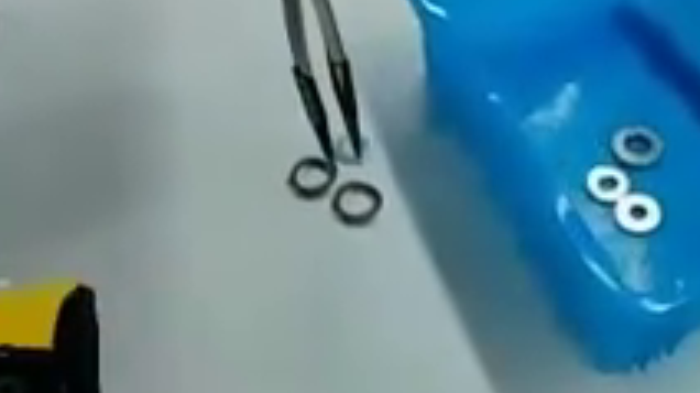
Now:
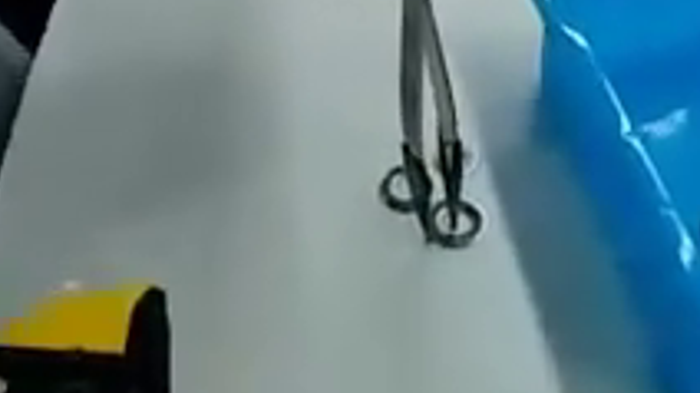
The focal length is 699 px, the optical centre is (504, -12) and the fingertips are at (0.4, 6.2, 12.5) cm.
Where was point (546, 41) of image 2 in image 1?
[424, 32]
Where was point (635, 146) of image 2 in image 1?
[504, 110]
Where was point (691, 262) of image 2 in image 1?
[575, 213]
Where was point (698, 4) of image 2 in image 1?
out of view
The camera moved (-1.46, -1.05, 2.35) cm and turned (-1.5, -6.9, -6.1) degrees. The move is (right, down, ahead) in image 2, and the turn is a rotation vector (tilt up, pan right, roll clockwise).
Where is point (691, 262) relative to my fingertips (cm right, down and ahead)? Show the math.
Match in image 1: (575, 213)
Lens distortion: too large to triangulate
Depth by eye ≈ 15.3 cm
Right of the camera ≈ 4.5 cm
Down from the camera ≈ 6.5 cm
Offset = (right, down, depth) − fingertips = (4.5, 6.5, 15.3) − (0.4, 6.2, 12.5) = (4.1, 0.3, 2.8) cm
Would closing now pinch that exact spot? no
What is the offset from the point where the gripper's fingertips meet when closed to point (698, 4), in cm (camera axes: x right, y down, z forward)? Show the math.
Match in image 1: out of view, so can't triangulate
Depth by eye ≈ 27.6 cm
Right of the camera ≈ 7.9 cm
Down from the camera ≈ 0.7 cm
Offset = (right, down, depth) − fingertips = (7.9, 0.7, 27.6) − (0.4, 6.2, 12.5) = (7.5, -5.5, 15.1) cm
Would closing now pinch that exact spot? no
